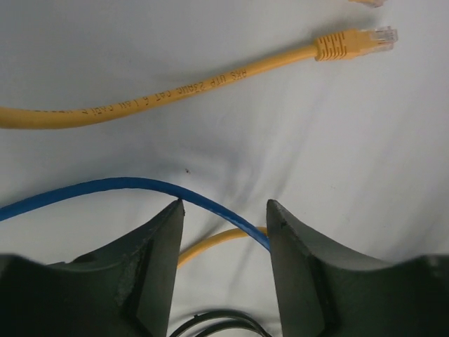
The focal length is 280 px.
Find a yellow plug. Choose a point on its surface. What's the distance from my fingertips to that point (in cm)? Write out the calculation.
Where the fingertips would meet: pixel (223, 203), depth ≈ 14.9 cm
Yellow plug: pixel (346, 45), depth ≈ 13.9 cm
Forward = object depth - fingertip depth = 13.9 - 14.9 = -1.0 cm
Right of the fingertips ≈ 6.3 cm
Down from the fingertips ≈ -8.2 cm
Total distance = √(forward² + right² + down²) = √((-1.0)² + 6.3² + (-8.2)²) = 10.4 cm
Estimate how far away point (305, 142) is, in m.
0.17
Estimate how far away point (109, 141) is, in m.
0.14
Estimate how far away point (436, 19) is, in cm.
16.2
